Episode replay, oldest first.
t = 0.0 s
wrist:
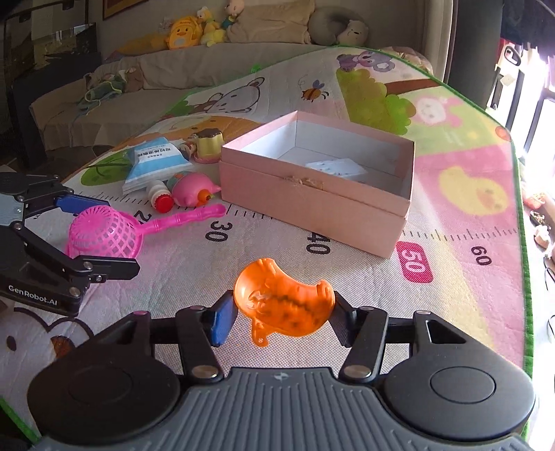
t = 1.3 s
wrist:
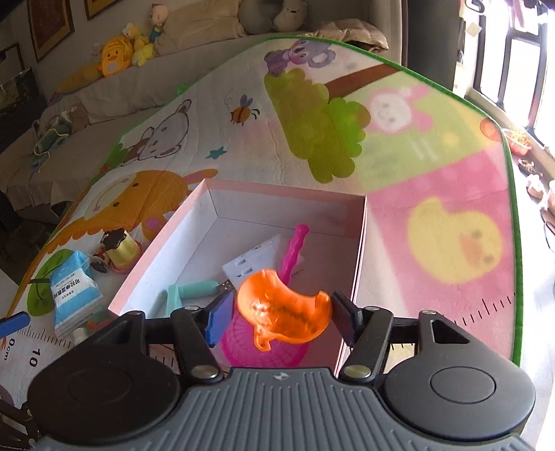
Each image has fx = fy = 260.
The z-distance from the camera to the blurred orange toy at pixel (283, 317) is 0.124m.
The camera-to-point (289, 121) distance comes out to 0.436m.
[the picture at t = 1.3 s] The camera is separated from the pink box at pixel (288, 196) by 0.285m.
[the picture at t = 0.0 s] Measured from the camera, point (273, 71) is 0.710m away.
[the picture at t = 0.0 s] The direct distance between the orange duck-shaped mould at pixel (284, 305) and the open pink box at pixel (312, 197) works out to 0.139m.
